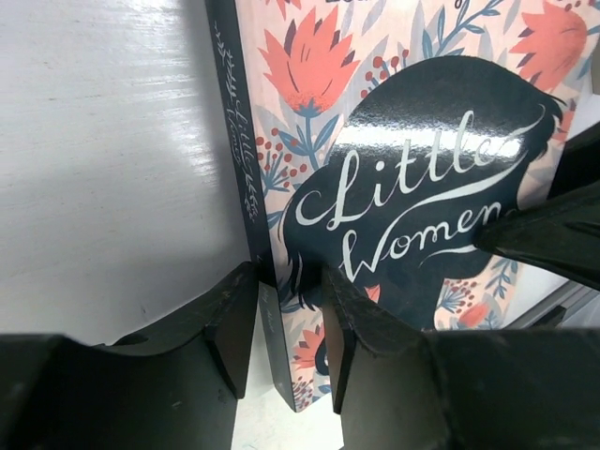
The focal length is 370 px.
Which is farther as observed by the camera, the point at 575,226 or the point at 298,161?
the point at 575,226

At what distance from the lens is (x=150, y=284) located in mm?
128

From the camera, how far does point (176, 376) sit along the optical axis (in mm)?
60

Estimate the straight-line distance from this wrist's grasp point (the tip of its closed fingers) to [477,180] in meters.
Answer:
0.09

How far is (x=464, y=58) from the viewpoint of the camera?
0.425 ft

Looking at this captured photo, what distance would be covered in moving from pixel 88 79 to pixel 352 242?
10.2cm

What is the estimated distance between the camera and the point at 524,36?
0.14m

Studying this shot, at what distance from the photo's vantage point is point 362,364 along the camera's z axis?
64mm

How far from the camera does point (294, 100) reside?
0.11 metres

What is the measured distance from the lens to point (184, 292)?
0.14 metres

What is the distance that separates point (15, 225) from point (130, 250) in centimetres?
3.1

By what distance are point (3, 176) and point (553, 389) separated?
0.388 feet

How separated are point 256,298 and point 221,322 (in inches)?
2.39

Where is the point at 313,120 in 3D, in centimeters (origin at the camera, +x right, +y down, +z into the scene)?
(0.3, -3.5, 11.7)

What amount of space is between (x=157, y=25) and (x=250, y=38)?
0.03m

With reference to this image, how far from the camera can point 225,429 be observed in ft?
0.32

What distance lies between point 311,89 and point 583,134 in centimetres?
14.0

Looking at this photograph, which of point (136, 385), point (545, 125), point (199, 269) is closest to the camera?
point (136, 385)

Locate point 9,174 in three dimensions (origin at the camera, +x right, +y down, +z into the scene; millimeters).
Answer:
(-75, -14, 93)

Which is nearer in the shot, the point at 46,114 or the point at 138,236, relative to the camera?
the point at 46,114

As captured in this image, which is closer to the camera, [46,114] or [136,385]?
[136,385]

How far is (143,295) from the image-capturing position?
0.421 ft

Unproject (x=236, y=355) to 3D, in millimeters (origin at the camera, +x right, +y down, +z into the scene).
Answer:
(-20, 38, 112)

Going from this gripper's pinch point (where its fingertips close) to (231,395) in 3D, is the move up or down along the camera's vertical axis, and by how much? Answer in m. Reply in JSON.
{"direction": "down", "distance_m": 0.030}

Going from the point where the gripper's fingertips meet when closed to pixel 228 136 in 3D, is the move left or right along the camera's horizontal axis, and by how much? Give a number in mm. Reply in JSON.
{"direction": "left", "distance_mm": 19}

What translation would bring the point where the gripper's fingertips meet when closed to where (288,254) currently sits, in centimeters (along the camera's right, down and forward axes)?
(0.1, -0.7, -1.5)

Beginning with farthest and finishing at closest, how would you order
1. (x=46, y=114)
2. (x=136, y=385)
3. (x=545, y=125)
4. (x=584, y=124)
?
(x=584, y=124) → (x=545, y=125) → (x=46, y=114) → (x=136, y=385)
